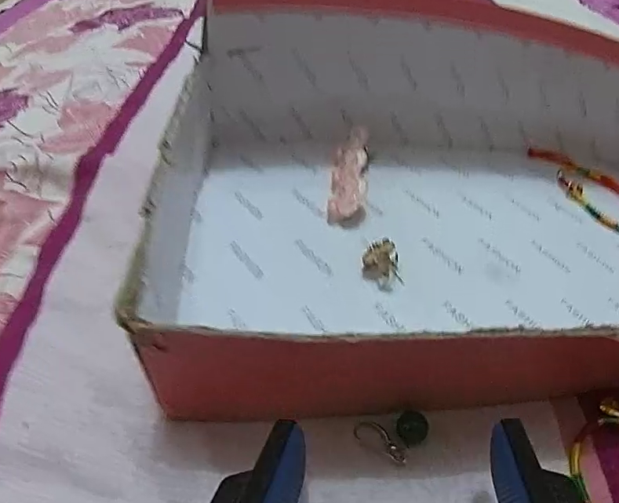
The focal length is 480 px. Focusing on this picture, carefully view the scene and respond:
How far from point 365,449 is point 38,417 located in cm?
10.9

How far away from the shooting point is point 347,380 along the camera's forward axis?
0.402ft

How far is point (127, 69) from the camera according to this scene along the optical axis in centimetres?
31.4

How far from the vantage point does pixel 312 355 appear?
11.3cm

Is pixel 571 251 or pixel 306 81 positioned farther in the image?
pixel 306 81

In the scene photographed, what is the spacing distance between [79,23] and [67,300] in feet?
1.304

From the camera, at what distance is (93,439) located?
132 mm

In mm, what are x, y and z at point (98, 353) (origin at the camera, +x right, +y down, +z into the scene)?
(-75, 33, 156)

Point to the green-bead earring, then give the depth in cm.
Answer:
(401, 432), 13.4 cm

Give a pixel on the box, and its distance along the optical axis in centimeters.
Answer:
(401,377), 12.3 centimeters

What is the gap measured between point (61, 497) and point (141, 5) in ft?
1.660

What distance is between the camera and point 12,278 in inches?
7.17

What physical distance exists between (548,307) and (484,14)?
0.143 m

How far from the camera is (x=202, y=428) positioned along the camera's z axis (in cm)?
13.7

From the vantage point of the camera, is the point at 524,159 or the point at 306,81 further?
the point at 524,159

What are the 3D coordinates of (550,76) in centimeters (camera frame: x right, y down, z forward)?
(12.5, -9.9, 22.6)

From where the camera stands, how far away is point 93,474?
0.124 meters

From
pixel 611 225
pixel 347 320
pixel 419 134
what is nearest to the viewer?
pixel 347 320

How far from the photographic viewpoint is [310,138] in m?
0.255
